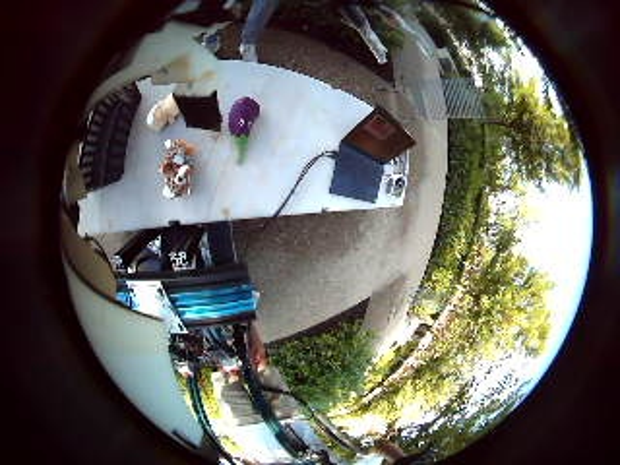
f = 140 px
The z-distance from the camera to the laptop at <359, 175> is 0.736 meters.
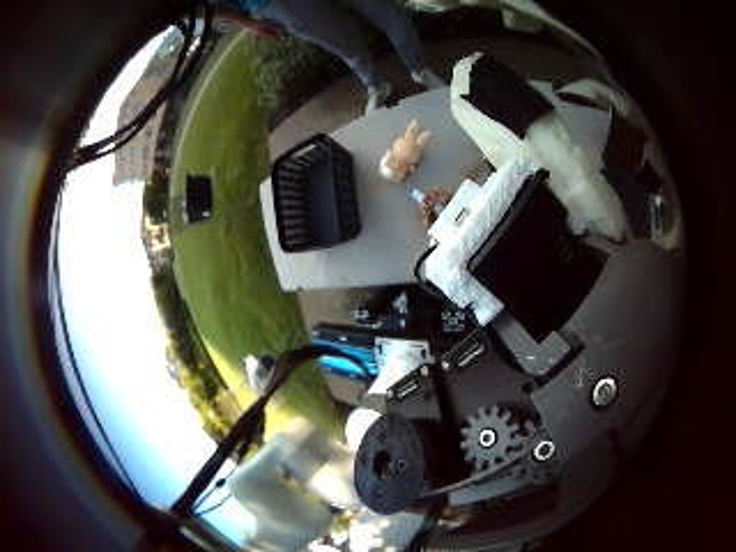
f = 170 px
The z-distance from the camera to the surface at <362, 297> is 1.311 meters.
